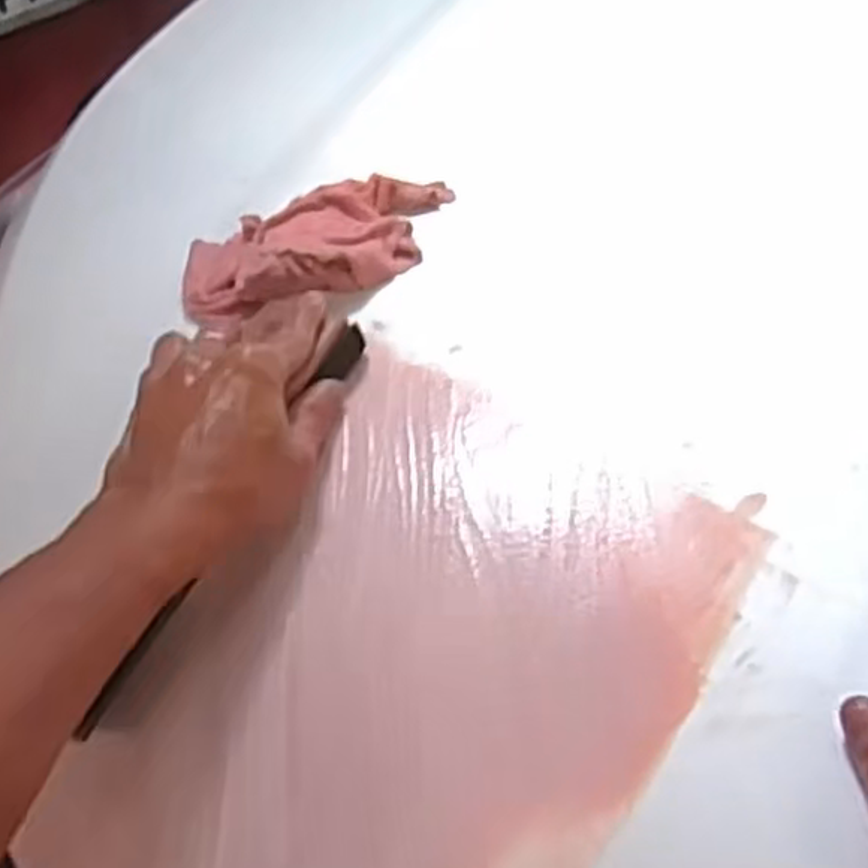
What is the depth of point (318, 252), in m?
0.58
